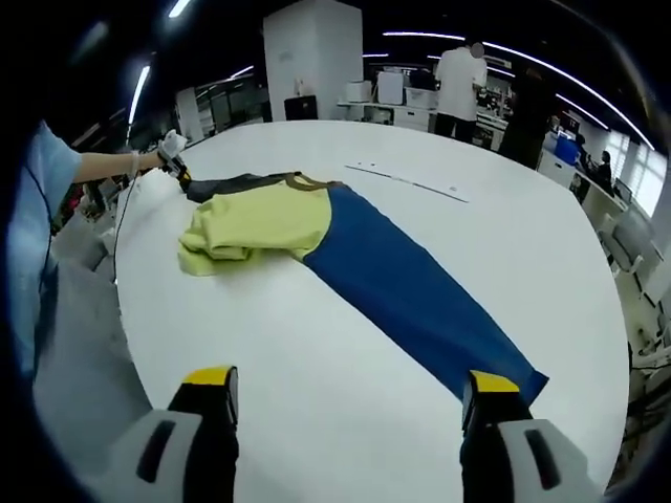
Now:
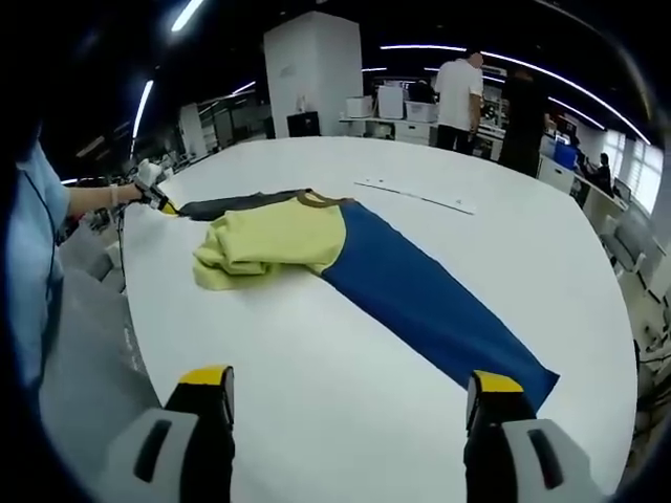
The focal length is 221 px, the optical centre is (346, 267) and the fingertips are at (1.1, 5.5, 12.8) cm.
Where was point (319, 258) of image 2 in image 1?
[301, 243]
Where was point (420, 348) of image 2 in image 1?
[404, 343]
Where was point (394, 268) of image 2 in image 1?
[379, 255]
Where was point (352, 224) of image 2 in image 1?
[339, 208]
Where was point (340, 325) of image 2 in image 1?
[320, 313]
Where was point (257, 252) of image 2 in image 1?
[239, 236]
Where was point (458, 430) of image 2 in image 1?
[453, 429]
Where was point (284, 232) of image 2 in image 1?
[268, 216]
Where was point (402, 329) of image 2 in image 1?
[385, 322]
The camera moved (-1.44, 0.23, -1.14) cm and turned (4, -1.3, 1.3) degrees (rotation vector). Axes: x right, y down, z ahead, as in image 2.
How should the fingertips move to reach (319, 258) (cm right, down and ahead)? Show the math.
Same point in image 1: (301, 243)
Lens distortion: small
With the camera's turn undone = (301, 243) rotated by (-4, 1.3, -1.3) degrees = (306, 260)
Disparity in x = 306 − 319 = -13 px
Pixels from centre = 306 − 346 = -40 px
Depth = (focal length × move right − pixels from centre × move ahead) ÷ disparity = (221 × (-1.44) − (-40) × (-1.14)) ÷ (-13) = (-318.24 − 45.6) ÷ (-13) = -363.84 ÷ (-13) = 28.0 cm
Right of the camera = (x − centre x) × depth ÷ focal length = (319 − 346) × 28.0 ÷ 221 = -3.4 cm
Down from the camera = (y − centre y) × depth ÷ focal length = (258 − 267) × 28.0 ÷ 221 = -1.1 cm
Offset = (right, down, depth) − fingertips = (-3.4, -1.1, 28.0) − (1.1, 5.5, 12.8) = (-4.5, -6.6, 15.2) cm
Between the fingers? no
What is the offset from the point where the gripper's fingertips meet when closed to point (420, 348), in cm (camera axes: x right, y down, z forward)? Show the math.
Same point in image 1: (404, 343)
Lens distortion: too large to triangulate
Depth by eye ≈ 20.0 cm
Right of the camera ≈ 7.3 cm
Down from the camera ≈ 8.0 cm
Offset = (right, down, depth) − fingertips = (7.3, 8.0, 20.0) − (1.1, 5.5, 12.8) = (6.2, 2.5, 7.2) cm
Between the fingers? no
